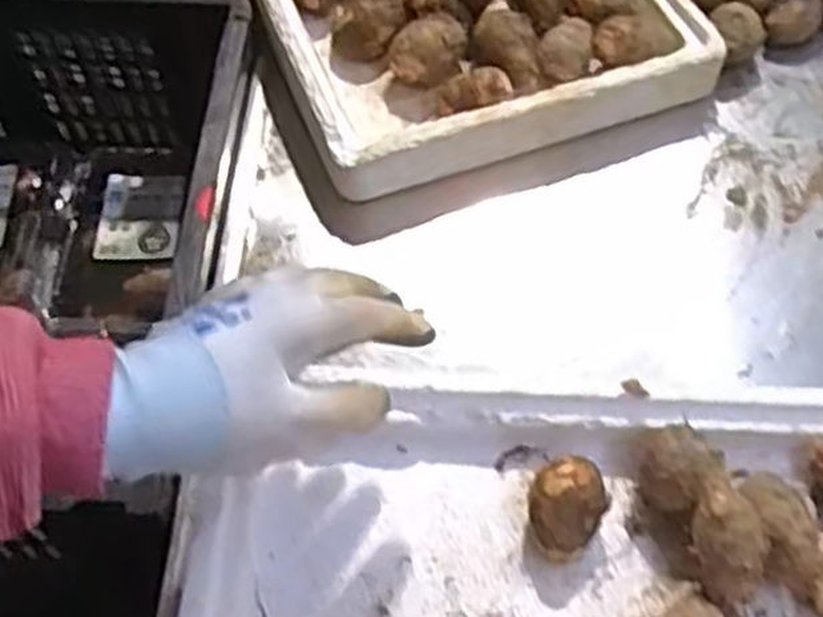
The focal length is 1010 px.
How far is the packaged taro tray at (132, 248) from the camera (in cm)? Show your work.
Opposite edges: (144, 165), (95, 335)
Real size ≈ 13.9 cm
Size in the image = √((144 - 95)² + (335 - 165)²) = 177 px
Distance = focal length · real size / size in the image = 1010 · 13.9 / 177 = 79.3 cm
